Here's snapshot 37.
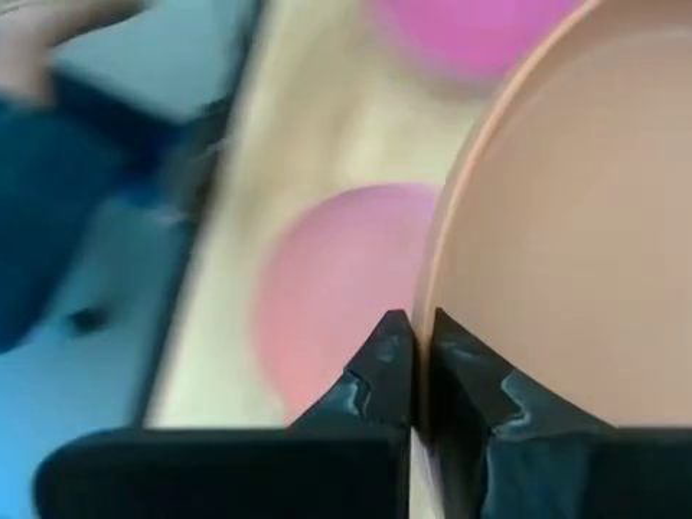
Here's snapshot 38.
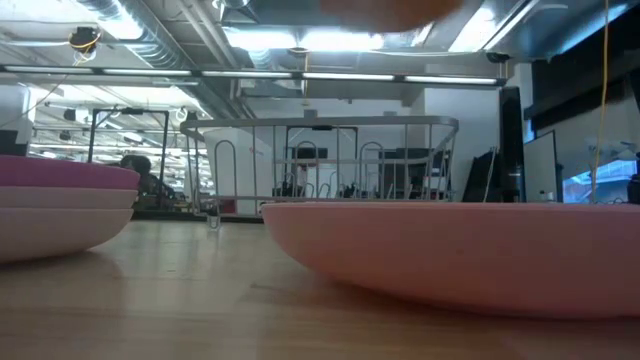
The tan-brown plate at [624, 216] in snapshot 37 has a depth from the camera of 0.135 metres.
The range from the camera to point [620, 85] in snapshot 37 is 0.125 metres.
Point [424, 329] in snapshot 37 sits 0.094 metres from the camera.
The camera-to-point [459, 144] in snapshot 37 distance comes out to 0.392 metres.
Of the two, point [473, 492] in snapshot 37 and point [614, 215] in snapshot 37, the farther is point [614, 215] in snapshot 37.
